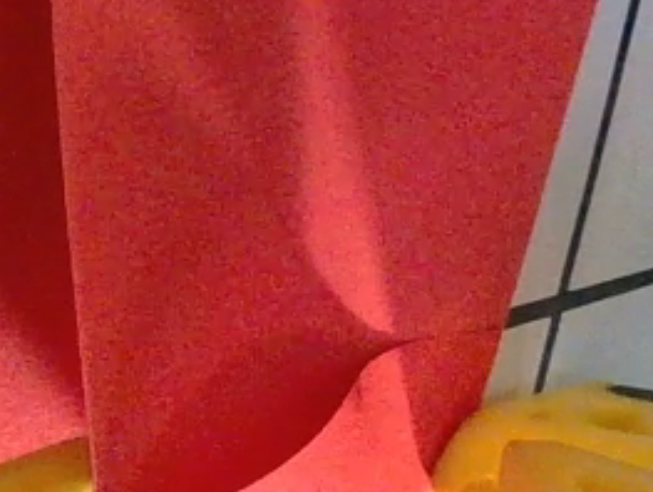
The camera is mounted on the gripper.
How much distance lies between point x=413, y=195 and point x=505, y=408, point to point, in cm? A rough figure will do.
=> 5 cm
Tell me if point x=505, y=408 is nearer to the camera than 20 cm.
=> Yes
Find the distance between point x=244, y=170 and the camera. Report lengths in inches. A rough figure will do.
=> 4 in
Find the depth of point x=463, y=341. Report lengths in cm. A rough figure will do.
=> 16 cm
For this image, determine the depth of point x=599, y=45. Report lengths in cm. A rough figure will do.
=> 16 cm
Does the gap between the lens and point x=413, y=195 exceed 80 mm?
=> Yes
